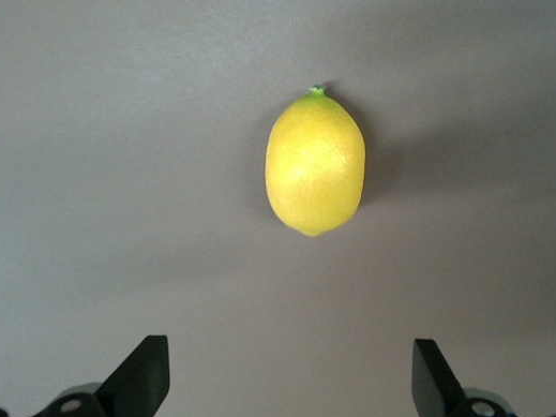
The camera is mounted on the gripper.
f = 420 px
Query: My fingers vs the lemon: how far apart, left to right?
Result: Roughly 0.9 centimetres to the right for the lemon.
Query: Distance the end effector must still advance to come level with the lemon?
Result: That'd be 7.7 centimetres.
Query: Homework: given the wrist camera view, must the robot's hand move up or down to point directly at the lemon?
Result: Looks like up.
